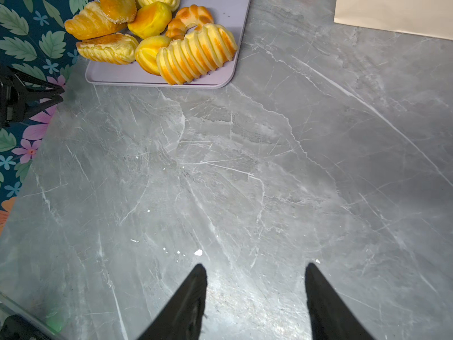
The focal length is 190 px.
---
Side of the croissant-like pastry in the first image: left.
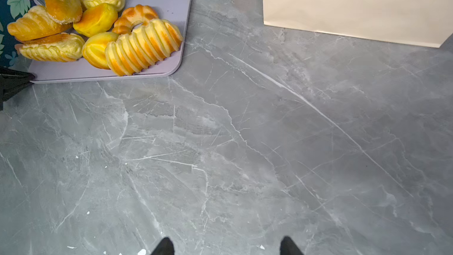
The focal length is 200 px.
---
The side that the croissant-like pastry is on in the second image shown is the left.
